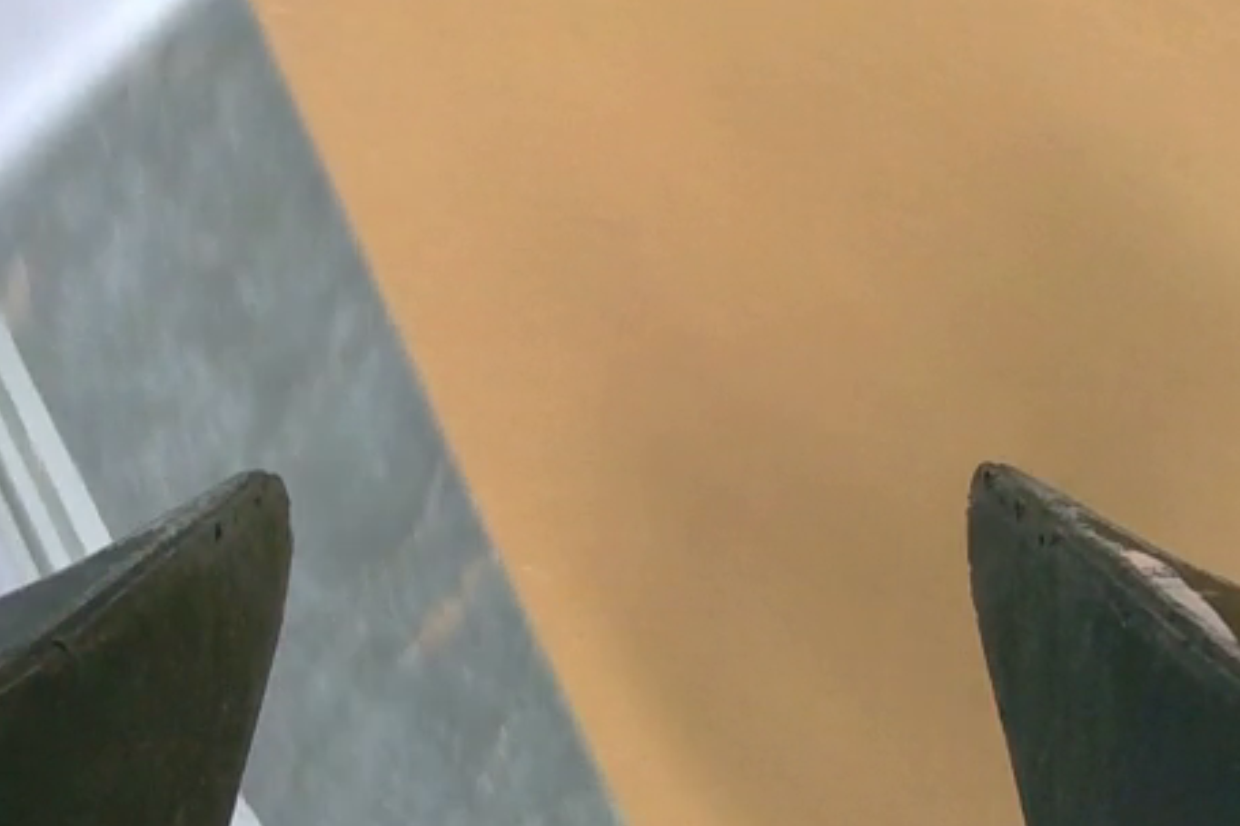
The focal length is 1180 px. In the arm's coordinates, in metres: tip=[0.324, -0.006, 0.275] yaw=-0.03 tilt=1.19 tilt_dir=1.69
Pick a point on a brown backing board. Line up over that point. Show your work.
Brown backing board: pixel (1080, 85)
Spot straight below the gripper: (824, 581)
Offset right in the picture: about 0.064 m
Offset up in the picture: about 0.092 m
Picture right, in the arm's axes = (cos(yaw), sin(yaw)) = (cos(-0.03), sin(-0.03)) = (1.000, -0.030)
Picture up, in the arm's axes = (-sin(yaw), cos(yaw)) = (0.030, 1.000)
Move = offset right * picture right + offset up * picture up = 0.064 * (1.000, -0.030) + 0.092 * (0.030, 1.000) = (0.067, 0.090) m
New position = tip + move = (0.324, -0.006) + (0.067, 0.090) = (0.391, 0.084) m
Distance to move = sqrt(0.067^2 + 0.090^2) = 0.112 m
Lined up before moving (within 0.02 m)? 0.112 >= 0.02, so no
